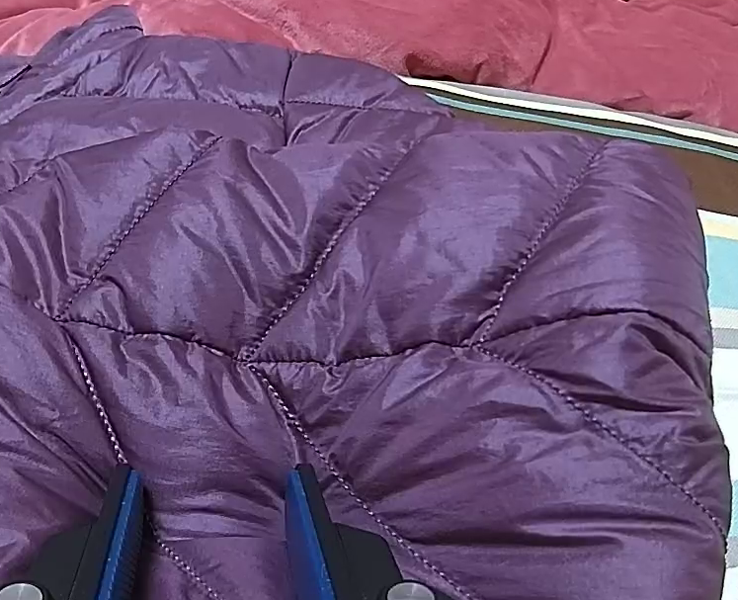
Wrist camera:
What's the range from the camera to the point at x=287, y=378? Roughly 0.126 m from the viewpoint.
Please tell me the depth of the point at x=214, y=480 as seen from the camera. Depth: 0.111 m.
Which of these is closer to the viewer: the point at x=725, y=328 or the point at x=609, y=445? The point at x=609, y=445, I think.
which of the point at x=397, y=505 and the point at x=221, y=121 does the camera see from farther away The point at x=221, y=121 is more distant.
